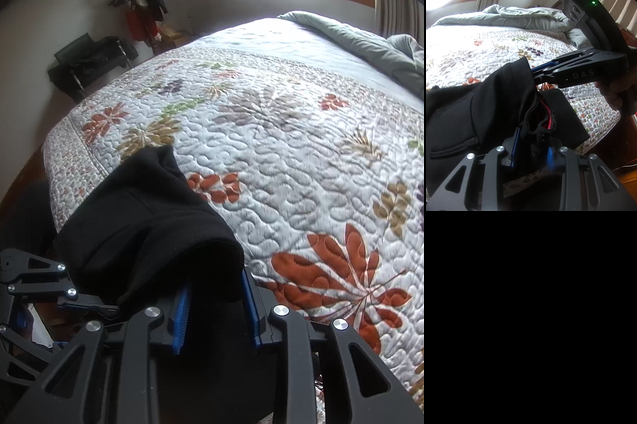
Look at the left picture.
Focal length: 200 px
> Has the floral quilt at (314, 157) got more than 560 mm of space between it and the camera? Reply YES or NO.
NO
> Looking at this photo, what's the depth of the spot at pixel (268, 195)? A rough figure will do.
229 mm
> What distance separates the spot at pixel (359, 177) from the camera? A rough figure will do.
209 mm
> distance from camera to the spot at pixel (90, 198)? A rough figure will do.
242 mm
> How far does the camera sit from the spot at pixel (72, 171)? A rough figure will do.
372 mm
> Estimate, in the real 3D scene, the distance from the spot at pixel (304, 130) to the spot at pixel (90, 198). A rough figure will do.
333 mm
> Is the spot at pixel (304, 130) or the spot at pixel (129, 152) the nearer one?
The spot at pixel (304, 130)
